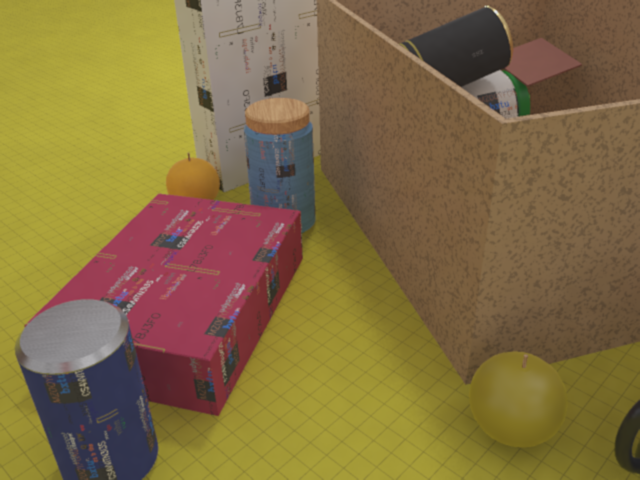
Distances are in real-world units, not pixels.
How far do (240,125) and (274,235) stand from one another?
0.22 m

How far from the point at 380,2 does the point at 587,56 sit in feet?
0.81

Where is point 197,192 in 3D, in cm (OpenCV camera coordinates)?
(-13.8, -5.3, 71.6)

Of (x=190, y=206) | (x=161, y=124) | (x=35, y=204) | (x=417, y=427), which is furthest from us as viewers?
(x=161, y=124)

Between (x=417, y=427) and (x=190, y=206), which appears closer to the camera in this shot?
(x=417, y=427)

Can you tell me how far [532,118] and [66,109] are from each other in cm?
84.7

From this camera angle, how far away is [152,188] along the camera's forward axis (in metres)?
0.79

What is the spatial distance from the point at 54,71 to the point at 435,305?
0.96 meters

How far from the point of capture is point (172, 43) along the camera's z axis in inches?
52.56

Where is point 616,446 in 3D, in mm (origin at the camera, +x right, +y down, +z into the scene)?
(181, 126, 388)

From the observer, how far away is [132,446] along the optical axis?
0.41 meters

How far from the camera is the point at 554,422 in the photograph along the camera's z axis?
42.3cm

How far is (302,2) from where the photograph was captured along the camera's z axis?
742 millimetres

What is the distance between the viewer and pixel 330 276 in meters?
0.63

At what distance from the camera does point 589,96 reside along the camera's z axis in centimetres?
74.4

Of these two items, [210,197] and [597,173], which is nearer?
[597,173]

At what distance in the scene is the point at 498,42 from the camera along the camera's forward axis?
2.091ft

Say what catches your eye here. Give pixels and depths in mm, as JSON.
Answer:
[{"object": "jar", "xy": [281, 156], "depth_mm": 632}, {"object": "tile", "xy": [539, 62], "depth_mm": 725}]
